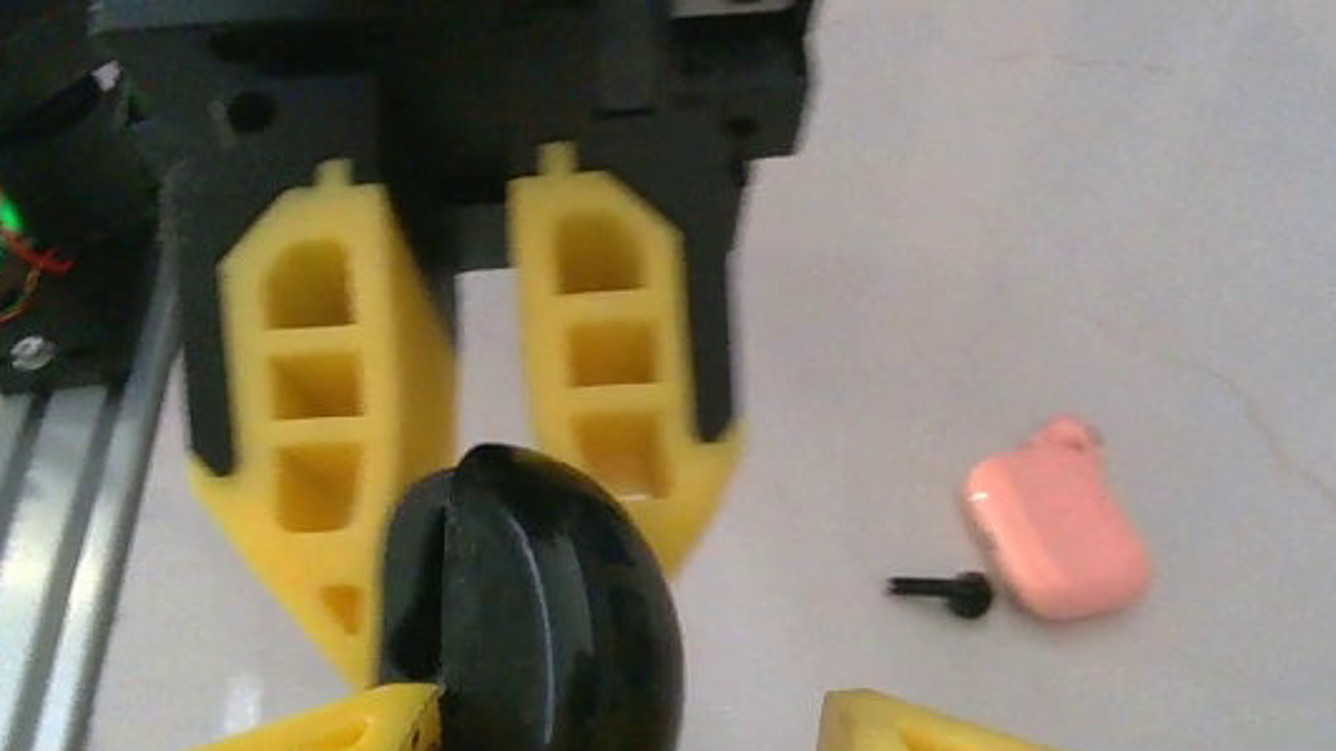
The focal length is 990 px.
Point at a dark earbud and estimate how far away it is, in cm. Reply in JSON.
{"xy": [942, 591], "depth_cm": 31.2}
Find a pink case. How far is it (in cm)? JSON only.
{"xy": [1053, 538], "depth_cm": 31.0}
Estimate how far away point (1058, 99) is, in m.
0.488
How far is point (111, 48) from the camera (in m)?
0.122
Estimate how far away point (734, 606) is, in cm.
32.0
